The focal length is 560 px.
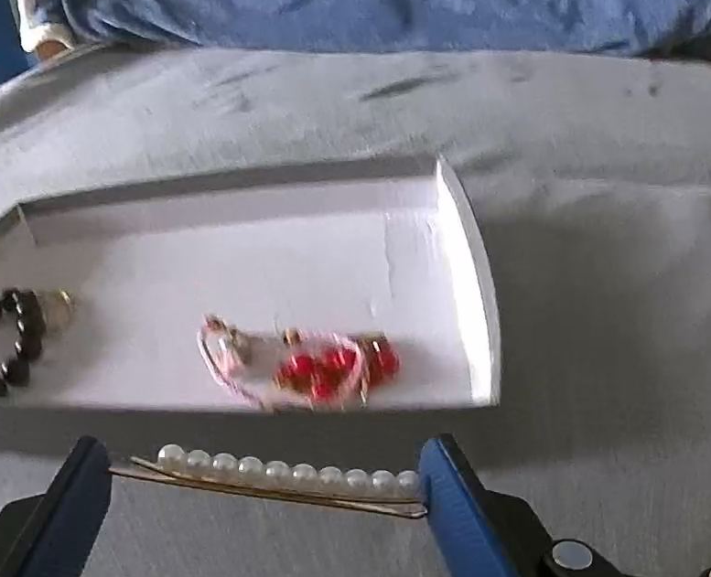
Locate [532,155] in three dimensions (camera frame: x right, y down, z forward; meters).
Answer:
(0.138, -0.101, 0.411)

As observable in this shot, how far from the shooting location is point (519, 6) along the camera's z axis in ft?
2.442

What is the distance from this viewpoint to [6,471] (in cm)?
19.7

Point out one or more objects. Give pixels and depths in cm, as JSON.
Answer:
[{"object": "tray", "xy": [177, 425], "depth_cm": 18.0}, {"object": "pearl hairpin", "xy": [283, 475], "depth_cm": 11.1}]

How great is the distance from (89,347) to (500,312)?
203 mm

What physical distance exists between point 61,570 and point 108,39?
1.031 meters

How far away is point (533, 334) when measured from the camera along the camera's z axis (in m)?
0.248

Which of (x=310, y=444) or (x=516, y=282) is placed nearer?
(x=310, y=444)

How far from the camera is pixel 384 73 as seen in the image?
62.9 centimetres

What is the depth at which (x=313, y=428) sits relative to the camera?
6.99 inches

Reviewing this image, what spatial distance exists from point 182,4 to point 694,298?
91.3 cm

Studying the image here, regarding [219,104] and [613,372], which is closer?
[613,372]

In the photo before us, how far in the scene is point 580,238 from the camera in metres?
0.311

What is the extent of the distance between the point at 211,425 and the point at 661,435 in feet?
0.558

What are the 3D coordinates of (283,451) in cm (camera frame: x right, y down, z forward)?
(-2.4, 5.6, 18.6)

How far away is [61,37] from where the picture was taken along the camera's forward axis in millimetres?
868

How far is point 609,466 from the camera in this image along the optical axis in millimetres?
185

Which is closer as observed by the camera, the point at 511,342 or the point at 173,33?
the point at 511,342
